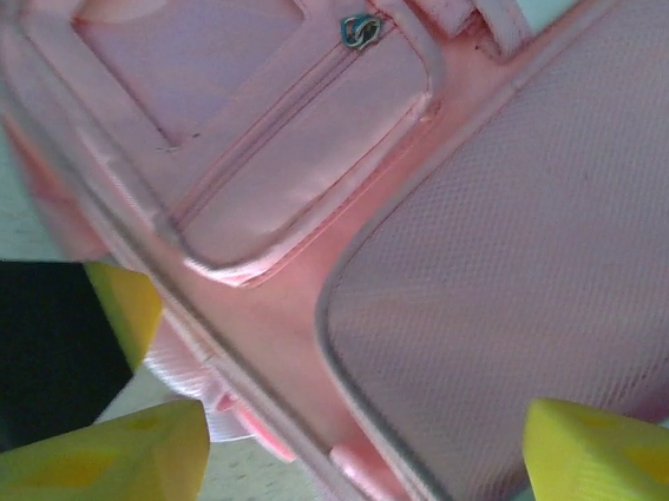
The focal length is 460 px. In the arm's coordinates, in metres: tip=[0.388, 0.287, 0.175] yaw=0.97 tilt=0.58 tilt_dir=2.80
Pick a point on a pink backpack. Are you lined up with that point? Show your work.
Pink backpack: pixel (420, 199)
Going straight down, the gripper lands at: (389, 383)
Error right in the picture ≈ 0.011 m
Error up in the picture ≈ 0.055 m
Picture right, in the arm's axes = (cos(yaw), sin(yaw)) = (cos(0.97), sin(0.97)) = (0.565, 0.825)
Picture up, in the arm's axes = (-sin(yaw), cos(yaw)) = (-0.825, 0.565)
Move = error right * picture right + error up * picture up = 0.011 * (0.565, 0.825) + 0.055 * (-0.825, 0.565) = (-0.039, 0.040) m
Goal = tip + move = (0.388, 0.287) + (-0.039, 0.040) = (0.349, 0.327) m
Distance to move = sqrt((-0.039)^2 + 0.040^2) = 0.056 m
Lined up (within 0.02 m)? 0.056 >= 0.02, so no
